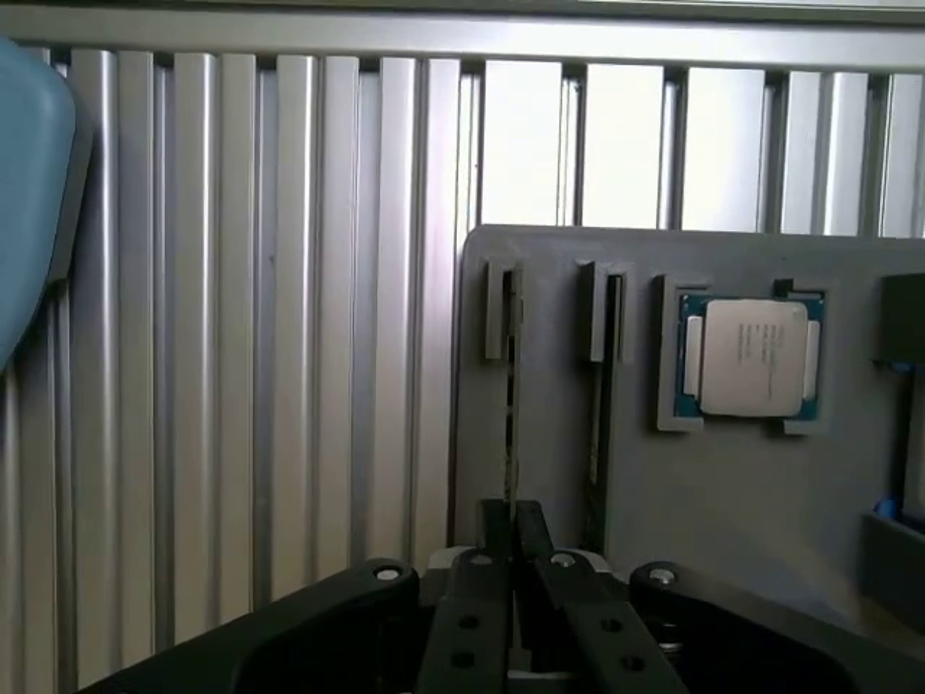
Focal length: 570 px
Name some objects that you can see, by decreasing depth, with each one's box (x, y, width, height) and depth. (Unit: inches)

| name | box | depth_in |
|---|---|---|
| gray plastic tray | [454, 227, 471, 400] | 8.7 |
| blue plastic object | [874, 499, 25, 21] | 8.6 |
| black plastic part | [775, 278, 68, 159] | 8.1 |
| black plastic part | [861, 513, 64, 119] | 8.1 |
| black plastic part | [876, 273, 49, 91] | 8.1 |
| silver CPU processor | [684, 299, 135, 119] | 8.0 |
| black plastic part | [578, 262, 30, 101] | 7.8 |
| black plastic part | [484, 260, 32, 100] | 7.8 |
| blue plastic object | [0, 38, 90, 334] | 7.3 |
| black plastic part | [81, 560, 337, 134] | 3.6 |
| black plastic part | [630, 562, 295, 132] | 3.5 |

